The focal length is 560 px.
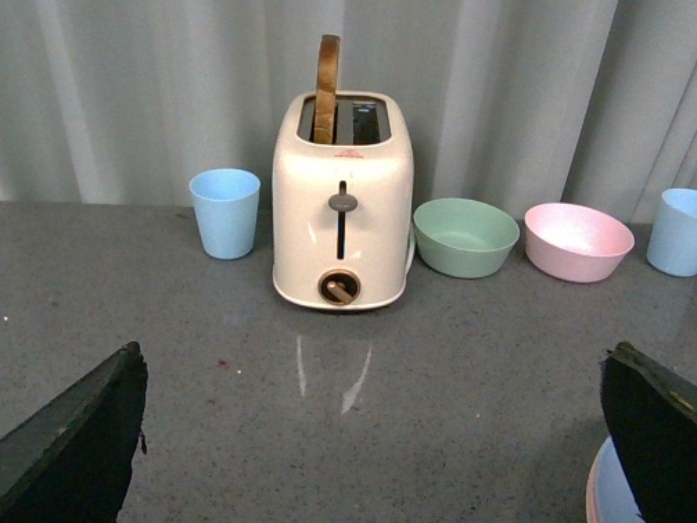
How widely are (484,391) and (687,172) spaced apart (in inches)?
17.43

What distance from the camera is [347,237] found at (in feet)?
1.624

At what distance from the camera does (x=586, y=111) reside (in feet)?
2.244

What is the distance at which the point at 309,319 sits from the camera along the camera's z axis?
1.797 ft

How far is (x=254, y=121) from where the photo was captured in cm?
69.2

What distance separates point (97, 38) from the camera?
61.2cm

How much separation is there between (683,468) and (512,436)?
387mm

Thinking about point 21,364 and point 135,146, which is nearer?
point 21,364

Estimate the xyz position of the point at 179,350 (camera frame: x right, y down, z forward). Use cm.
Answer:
(-15.5, 8.1, 50.1)

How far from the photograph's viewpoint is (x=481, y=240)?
678mm

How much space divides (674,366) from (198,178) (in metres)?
0.512

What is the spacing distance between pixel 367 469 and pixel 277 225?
0.751 ft

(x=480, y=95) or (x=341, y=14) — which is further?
(x=480, y=95)

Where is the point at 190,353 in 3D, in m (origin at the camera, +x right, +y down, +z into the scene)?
(-0.144, 0.083, 0.499)

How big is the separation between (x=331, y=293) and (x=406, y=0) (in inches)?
13.66

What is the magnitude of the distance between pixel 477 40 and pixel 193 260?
401 mm

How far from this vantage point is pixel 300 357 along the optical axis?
50.4cm

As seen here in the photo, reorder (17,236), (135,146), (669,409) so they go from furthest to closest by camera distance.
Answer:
(135,146) > (17,236) > (669,409)

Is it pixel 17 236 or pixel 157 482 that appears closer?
pixel 157 482

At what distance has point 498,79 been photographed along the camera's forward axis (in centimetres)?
65.8

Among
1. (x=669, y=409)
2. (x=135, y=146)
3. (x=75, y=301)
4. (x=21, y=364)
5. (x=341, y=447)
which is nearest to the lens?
(x=669, y=409)

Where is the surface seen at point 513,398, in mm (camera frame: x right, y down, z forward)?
(139, 116, 478)

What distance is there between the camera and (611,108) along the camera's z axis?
0.670m
